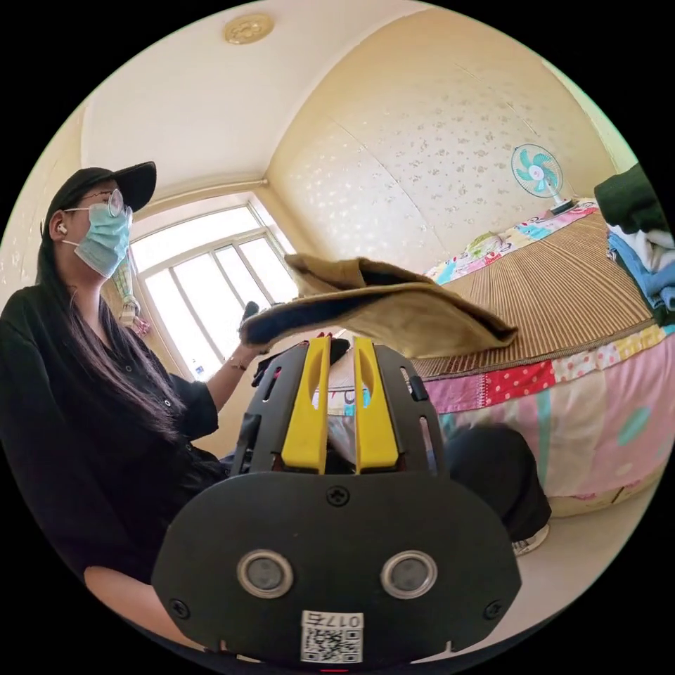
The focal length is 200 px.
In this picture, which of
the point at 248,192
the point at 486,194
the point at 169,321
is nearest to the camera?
the point at 486,194

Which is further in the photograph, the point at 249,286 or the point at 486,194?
the point at 249,286

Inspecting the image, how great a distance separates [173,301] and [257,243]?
5.237 ft

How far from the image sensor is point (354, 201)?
2084 millimetres

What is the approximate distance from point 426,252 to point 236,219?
9.717ft

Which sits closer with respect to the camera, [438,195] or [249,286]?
[438,195]

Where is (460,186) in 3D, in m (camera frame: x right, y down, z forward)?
(1.177, -1.503, 1.296)

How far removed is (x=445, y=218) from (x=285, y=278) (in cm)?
232.6

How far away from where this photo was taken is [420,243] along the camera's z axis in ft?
6.28

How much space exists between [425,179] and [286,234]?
2126mm

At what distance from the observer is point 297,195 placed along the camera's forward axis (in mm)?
2514

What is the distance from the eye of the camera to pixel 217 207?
7.884 feet

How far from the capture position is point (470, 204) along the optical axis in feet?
4.39

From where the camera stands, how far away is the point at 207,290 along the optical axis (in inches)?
86.36

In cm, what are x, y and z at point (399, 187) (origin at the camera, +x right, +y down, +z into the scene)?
(66.9, -169.0, 167.0)

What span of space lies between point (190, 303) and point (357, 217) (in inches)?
93.22

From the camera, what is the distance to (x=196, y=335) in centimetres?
202.1

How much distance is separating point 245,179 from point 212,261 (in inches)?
65.24

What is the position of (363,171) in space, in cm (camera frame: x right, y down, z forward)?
(30.5, -200.9, 177.2)

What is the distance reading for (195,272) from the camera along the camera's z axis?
6.999 ft

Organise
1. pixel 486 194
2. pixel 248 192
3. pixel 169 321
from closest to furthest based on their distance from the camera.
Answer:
pixel 486 194, pixel 169 321, pixel 248 192

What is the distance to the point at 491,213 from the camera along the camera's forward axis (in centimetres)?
126.0

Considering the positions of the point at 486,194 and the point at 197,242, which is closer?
the point at 486,194
